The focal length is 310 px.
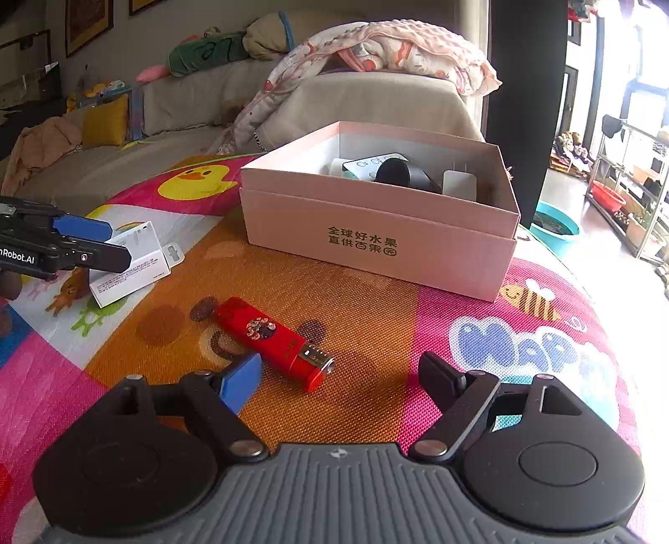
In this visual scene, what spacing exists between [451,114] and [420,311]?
0.33 metres

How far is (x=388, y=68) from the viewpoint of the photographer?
42.0 centimetres

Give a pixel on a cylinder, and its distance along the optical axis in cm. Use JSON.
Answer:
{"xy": [397, 172], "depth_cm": 27.2}

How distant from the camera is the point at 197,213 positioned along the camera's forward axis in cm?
30.9

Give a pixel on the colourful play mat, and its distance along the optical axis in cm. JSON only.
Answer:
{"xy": [376, 327], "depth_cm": 18.5}

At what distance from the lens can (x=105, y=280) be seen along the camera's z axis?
181mm

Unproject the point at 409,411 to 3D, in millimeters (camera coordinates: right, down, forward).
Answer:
(35, 64, 141)

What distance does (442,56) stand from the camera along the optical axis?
39.6cm

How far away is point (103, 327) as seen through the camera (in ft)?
0.58

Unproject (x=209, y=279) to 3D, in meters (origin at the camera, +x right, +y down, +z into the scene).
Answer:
(-0.096, -0.001, 0.220)

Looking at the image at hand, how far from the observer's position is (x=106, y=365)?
153 mm

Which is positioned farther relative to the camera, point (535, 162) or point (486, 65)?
point (535, 162)

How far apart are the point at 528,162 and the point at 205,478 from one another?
109.0cm

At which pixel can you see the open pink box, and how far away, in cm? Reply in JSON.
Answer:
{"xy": [376, 234], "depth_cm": 20.2}

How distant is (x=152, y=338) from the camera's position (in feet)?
0.57

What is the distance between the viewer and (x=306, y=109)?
0.43 m

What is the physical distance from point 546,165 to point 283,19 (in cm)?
105.2

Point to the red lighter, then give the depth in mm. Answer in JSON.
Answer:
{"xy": [274, 341], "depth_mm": 162}

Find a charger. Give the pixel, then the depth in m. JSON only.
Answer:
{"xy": [459, 183], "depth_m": 0.273}

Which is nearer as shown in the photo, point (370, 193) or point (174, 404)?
point (174, 404)

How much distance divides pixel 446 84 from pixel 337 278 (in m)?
0.38

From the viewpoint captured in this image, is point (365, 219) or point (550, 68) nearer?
point (365, 219)
